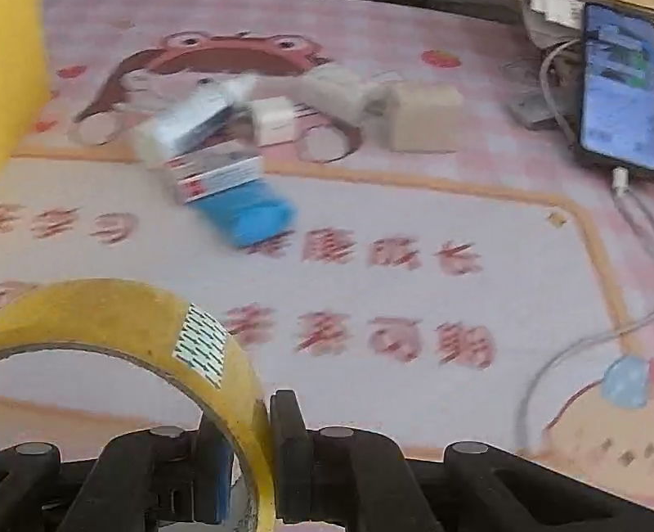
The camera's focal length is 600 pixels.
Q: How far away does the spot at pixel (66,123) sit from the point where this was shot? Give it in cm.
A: 40.7 cm
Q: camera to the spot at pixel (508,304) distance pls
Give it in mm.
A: 324 mm
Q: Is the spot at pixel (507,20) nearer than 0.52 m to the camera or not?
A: No
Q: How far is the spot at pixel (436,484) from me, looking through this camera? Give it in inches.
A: 3.4 in
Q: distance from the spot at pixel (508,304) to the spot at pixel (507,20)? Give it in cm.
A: 47.1 cm
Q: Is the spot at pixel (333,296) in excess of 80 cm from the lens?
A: No
